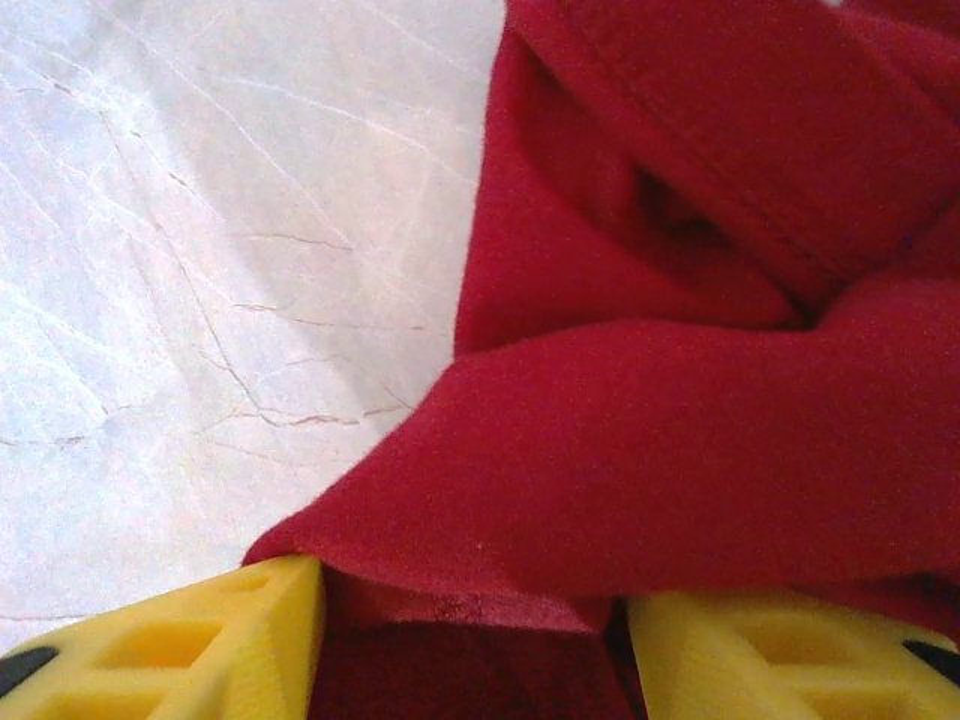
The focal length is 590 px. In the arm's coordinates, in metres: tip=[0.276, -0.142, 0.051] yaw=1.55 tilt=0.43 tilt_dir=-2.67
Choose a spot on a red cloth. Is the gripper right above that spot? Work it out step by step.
Red cloth: at (624, 303)
Where the gripper would land: (476, 584)
Error right in the picture ~ 0.023 m
Error up in the picture ~ 0.044 m
Picture right, in the arm's axes = (cos(yaw), sin(yaw)) = (cos(1.55), sin(1.55)) = (0.021, 1.000)
Picture up, in the arm's axes = (-sin(yaw), cos(yaw)) = (-1.000, 0.021)
Move = error right * picture right + error up * picture up = 0.023 * (0.021, 1.000) + 0.044 * (-1.000, 0.021) = (-0.044, 0.024) m
Target = tip + move = (0.276, -0.142) + (-0.044, 0.024) = (0.232, -0.118) m
Length of the move = sqrt((-0.044)**2 + 0.024**2) = 0.050 m
Lined up (within 0.02 m)? 0.050 >= 0.02, so no
